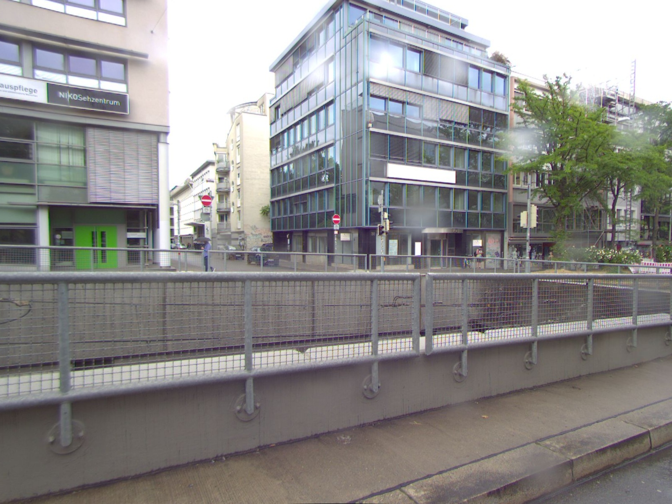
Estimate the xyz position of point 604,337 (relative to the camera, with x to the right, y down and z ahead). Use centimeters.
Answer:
(326, 100, 496)

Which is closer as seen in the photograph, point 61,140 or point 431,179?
point 61,140

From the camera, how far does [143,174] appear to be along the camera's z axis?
20699mm

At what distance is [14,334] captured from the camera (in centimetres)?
852

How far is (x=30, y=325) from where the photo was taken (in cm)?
869

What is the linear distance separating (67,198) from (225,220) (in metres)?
39.5

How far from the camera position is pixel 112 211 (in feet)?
70.2

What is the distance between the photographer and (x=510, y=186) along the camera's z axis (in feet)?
116

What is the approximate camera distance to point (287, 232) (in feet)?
129

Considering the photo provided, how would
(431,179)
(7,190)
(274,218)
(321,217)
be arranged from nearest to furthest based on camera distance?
(7,190), (321,217), (431,179), (274,218)

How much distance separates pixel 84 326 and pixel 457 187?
28.6 metres

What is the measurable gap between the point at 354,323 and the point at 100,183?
14.7 metres

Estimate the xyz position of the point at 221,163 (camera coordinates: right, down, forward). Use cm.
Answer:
(-1600, -1196, 5825)

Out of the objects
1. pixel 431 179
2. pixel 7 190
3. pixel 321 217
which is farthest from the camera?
pixel 431 179

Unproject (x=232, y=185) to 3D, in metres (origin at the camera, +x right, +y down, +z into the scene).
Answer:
(-14.20, -8.71, 56.88)

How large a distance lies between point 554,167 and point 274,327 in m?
27.8

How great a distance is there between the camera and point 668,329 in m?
5.72

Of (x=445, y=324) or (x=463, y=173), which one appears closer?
(x=445, y=324)

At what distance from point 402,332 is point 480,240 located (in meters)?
22.8

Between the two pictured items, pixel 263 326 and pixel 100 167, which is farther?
pixel 100 167

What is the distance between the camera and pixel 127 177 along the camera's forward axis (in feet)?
66.8

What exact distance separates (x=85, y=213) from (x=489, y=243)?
28.7 meters

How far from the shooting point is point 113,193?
20.1 m
